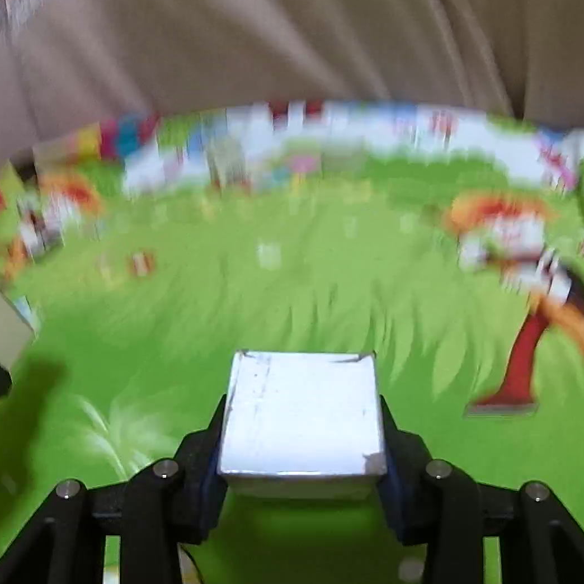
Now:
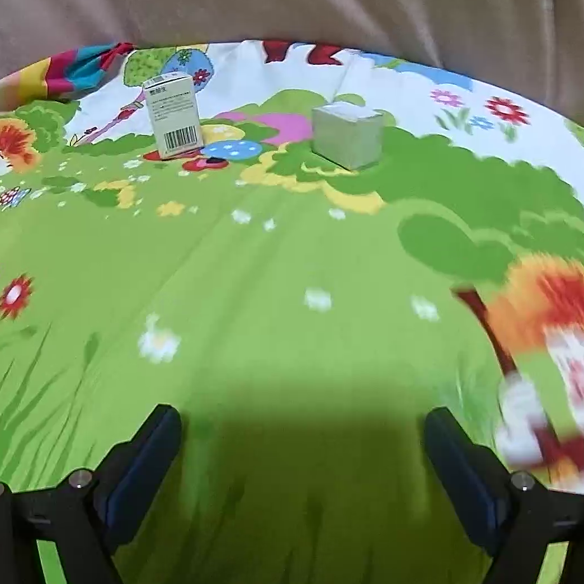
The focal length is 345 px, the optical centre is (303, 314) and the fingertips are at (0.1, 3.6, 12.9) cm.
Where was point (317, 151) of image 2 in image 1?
[328, 171]
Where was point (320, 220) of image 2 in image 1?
[341, 205]
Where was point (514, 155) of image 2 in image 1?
[451, 146]
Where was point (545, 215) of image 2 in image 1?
[476, 173]
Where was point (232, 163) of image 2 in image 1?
[276, 186]
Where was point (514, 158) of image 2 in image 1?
[452, 147]
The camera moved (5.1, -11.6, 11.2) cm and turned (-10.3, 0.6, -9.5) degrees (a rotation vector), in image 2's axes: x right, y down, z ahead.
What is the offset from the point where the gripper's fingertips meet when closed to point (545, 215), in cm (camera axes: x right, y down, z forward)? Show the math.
Match in image 1: (476, 173)
Lens distortion: too large to triangulate
Estimated depth ~ 19.4 cm
Right of the camera ~ 17.3 cm
Down from the camera ~ -7.1 cm
Offset = (right, down, depth) - fingertips = (17.3, -7.1, 19.4) - (0.1, 3.6, 12.9) = (17.2, -10.7, 6.5) cm
Between the fingers? no
